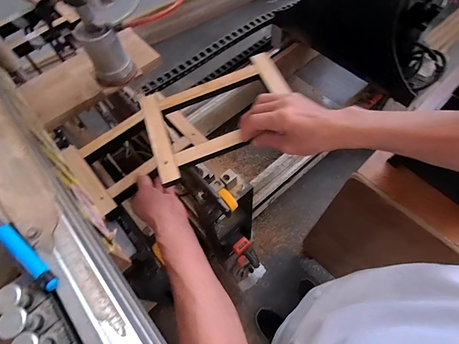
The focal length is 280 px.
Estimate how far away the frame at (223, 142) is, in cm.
45.2
